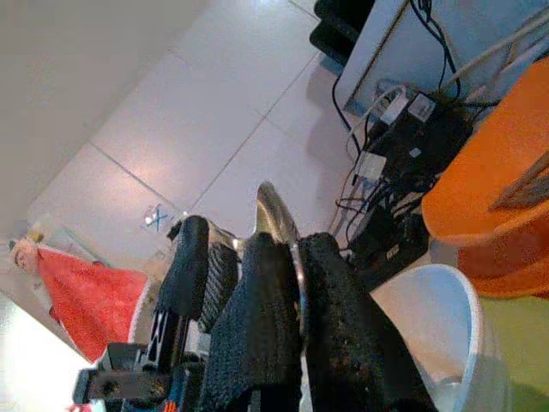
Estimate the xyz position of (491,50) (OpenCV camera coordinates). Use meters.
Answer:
(0.274, -0.191, 0.427)

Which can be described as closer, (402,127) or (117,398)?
(117,398)

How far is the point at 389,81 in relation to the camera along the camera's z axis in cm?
65.6

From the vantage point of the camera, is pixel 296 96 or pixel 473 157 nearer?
pixel 473 157

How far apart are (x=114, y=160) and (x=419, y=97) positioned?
2.169 feet

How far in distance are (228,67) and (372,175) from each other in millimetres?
445

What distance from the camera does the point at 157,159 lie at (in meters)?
0.798

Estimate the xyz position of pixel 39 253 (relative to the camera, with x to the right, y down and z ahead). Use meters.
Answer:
(-0.522, 0.114, 0.761)

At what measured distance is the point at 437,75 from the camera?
562 mm

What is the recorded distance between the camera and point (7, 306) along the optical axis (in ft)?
2.519

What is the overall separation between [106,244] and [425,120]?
2.287ft

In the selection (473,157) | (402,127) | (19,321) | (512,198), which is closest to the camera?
(512,198)

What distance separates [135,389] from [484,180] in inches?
12.28

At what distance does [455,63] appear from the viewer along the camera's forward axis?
0.510 m

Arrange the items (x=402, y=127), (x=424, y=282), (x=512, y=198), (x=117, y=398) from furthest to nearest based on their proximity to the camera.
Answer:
1. (x=402, y=127)
2. (x=512, y=198)
3. (x=424, y=282)
4. (x=117, y=398)

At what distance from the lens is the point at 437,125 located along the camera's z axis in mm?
545

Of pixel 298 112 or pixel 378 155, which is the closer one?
pixel 378 155

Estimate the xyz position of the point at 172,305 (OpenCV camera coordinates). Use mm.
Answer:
(-56, 57, 191)

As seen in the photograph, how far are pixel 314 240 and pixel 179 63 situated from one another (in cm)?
84.9

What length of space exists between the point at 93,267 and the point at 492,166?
75.0 centimetres

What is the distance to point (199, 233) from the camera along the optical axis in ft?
0.694

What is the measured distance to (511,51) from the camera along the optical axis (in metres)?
0.420

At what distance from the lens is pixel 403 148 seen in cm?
57.4
